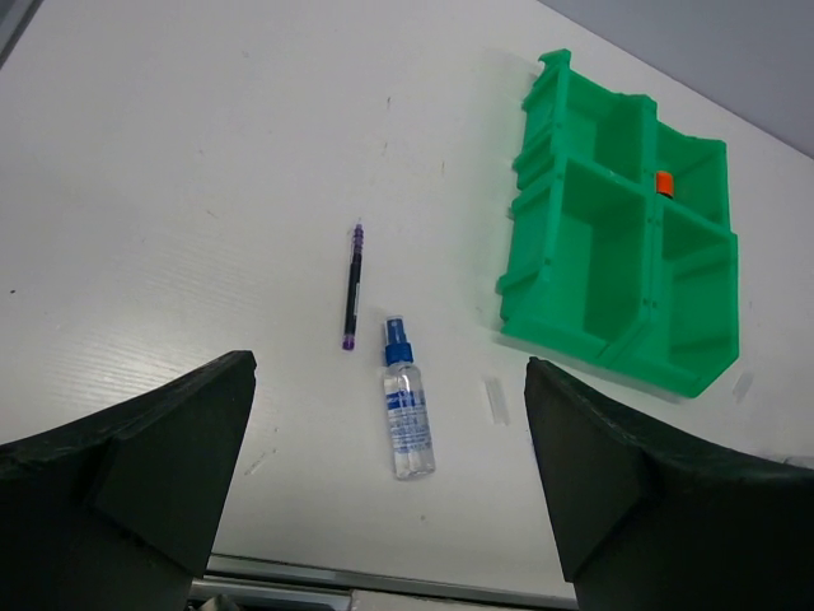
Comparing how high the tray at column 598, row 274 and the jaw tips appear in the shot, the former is higher.
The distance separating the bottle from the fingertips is 263mm.
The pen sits 286mm from the gripper's fingertips.
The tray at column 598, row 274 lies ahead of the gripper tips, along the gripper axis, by 287mm.
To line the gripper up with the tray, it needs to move 207mm to the right.
